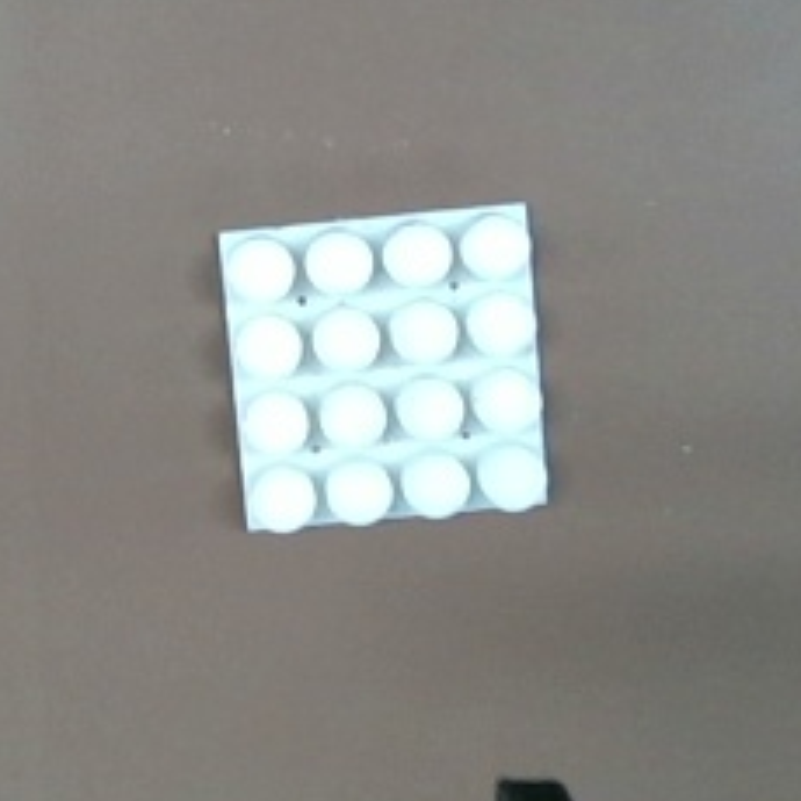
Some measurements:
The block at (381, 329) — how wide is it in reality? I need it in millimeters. It measures about 127 mm.
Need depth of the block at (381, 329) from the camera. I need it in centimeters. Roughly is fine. Around 56 cm.
